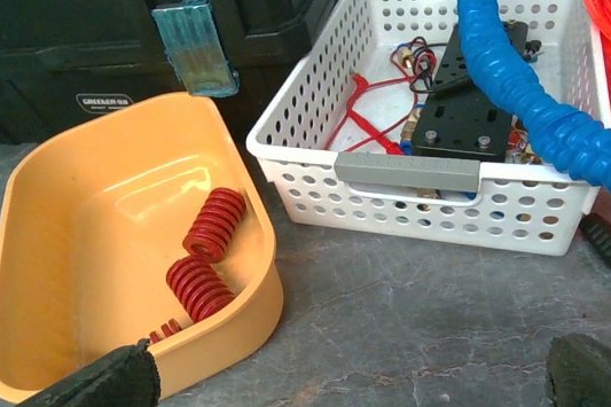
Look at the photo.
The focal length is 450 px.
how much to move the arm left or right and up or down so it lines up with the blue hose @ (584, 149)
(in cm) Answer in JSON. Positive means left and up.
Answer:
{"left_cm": -10.7, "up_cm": 0.8}
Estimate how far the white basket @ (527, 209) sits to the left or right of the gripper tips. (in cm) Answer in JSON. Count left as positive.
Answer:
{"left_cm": -10.5}
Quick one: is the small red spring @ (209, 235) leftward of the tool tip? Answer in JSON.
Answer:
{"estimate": true}
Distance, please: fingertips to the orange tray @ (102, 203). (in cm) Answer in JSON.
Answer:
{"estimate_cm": 35.6}
